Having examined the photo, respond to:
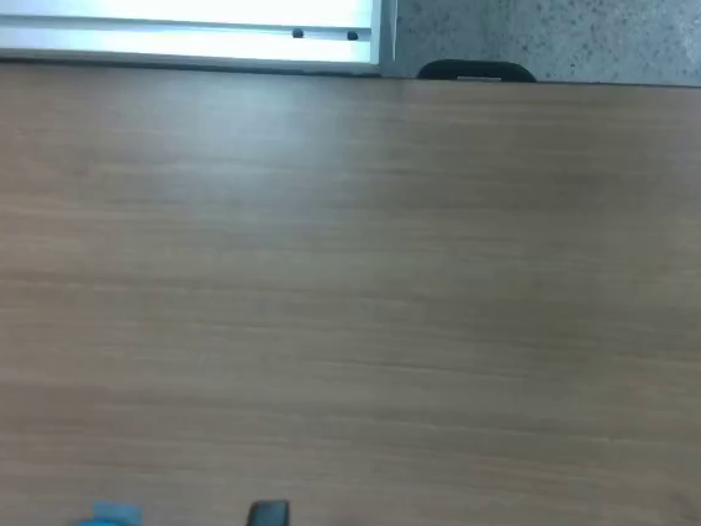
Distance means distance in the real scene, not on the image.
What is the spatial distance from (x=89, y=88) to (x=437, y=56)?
2.629 feet

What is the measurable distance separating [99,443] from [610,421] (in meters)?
0.338

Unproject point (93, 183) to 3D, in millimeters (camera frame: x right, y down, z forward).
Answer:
(-165, -51, 485)

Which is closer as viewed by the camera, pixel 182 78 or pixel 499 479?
pixel 182 78

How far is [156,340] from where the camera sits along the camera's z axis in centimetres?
50.0

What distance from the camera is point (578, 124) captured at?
0.459m

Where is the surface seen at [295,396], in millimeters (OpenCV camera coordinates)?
(-36, 89, 500)

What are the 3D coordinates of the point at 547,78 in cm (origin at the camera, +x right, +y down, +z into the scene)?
(30.6, -28.7, 117.9)

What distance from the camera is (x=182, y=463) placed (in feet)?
1.684

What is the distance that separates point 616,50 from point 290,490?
92.3 centimetres

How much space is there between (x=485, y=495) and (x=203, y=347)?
0.211 m

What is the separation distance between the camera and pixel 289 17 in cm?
41.4

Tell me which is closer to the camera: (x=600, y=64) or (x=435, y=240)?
(x=435, y=240)

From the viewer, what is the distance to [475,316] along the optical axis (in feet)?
1.586

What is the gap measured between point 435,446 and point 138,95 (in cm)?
29.5

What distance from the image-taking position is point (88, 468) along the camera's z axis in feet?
1.700

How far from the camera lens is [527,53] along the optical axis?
117.4 centimetres

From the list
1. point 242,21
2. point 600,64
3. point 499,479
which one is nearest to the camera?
point 242,21

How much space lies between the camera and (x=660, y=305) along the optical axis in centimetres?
47.5

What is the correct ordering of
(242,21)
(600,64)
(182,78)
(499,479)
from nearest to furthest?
(242,21) → (182,78) → (499,479) → (600,64)

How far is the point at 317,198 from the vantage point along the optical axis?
47.7 cm

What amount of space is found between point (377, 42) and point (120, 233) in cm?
20.9
